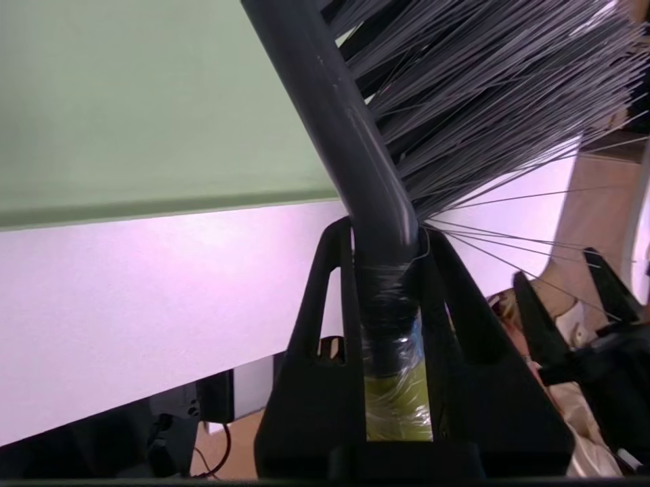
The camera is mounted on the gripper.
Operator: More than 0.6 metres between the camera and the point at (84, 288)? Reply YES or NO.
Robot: NO
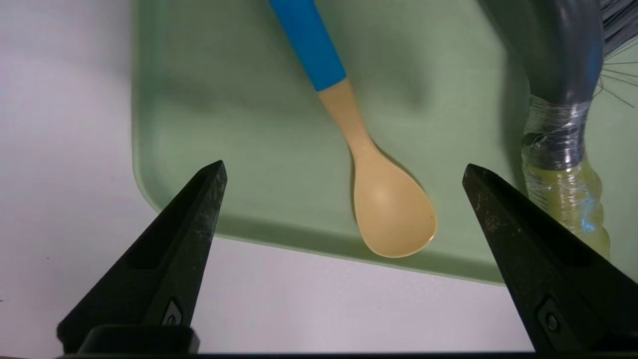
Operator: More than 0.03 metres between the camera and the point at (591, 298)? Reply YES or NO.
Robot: YES
